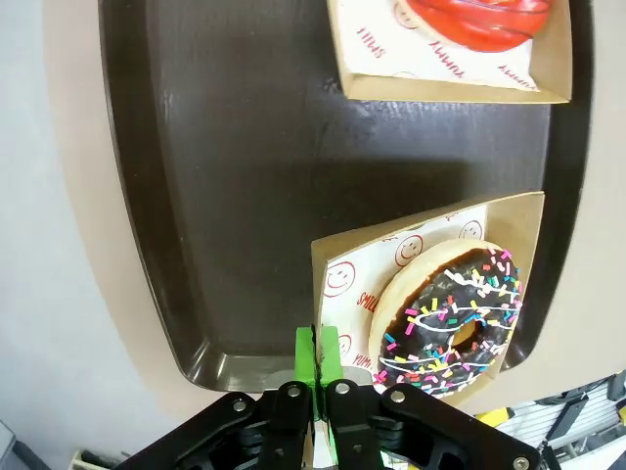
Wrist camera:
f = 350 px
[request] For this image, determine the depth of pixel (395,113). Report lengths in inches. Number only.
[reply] 7.5
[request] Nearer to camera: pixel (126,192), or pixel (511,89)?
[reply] pixel (511,89)
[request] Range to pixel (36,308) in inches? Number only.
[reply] 10.6
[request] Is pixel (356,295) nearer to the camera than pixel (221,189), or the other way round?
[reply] pixel (356,295)
